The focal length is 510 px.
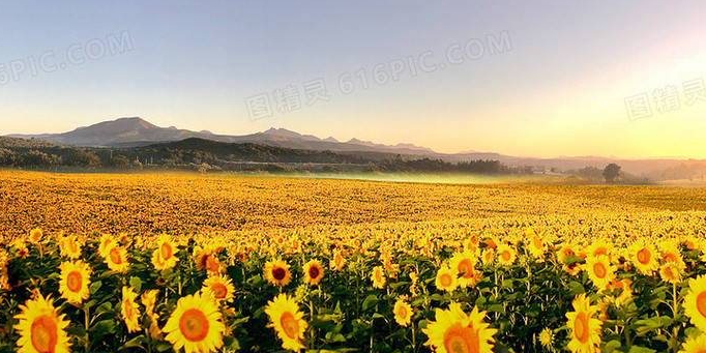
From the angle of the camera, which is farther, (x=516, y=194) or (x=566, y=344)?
(x=516, y=194)

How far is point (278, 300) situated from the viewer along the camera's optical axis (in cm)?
341

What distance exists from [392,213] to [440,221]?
26.9 ft

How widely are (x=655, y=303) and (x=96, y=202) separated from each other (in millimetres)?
36352

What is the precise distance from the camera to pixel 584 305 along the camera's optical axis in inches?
133

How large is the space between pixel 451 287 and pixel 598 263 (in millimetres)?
1527

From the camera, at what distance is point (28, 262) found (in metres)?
6.73

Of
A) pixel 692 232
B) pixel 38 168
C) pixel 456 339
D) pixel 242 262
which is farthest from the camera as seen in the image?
pixel 38 168

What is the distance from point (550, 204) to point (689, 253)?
3772 centimetres

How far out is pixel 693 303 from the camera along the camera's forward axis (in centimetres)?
352

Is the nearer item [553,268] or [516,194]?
[553,268]

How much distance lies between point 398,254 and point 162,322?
3.87 m

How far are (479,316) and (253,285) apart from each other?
3.37 metres

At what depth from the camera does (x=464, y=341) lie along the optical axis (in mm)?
2753

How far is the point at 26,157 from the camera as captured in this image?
6689 centimetres

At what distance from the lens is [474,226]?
22382 millimetres

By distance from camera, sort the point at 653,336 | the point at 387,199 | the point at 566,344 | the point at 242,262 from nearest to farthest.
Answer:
1. the point at 566,344
2. the point at 653,336
3. the point at 242,262
4. the point at 387,199

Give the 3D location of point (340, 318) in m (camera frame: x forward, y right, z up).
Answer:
(4.15, -0.10, -1.18)

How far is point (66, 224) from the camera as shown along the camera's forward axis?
2689 centimetres

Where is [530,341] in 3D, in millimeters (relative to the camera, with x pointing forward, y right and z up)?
(5263, 1928, -1790)

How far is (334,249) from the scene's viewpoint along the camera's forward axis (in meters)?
7.27

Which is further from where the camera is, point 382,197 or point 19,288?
point 382,197

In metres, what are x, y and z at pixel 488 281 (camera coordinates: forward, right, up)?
(5.40, 1.49, -1.16)
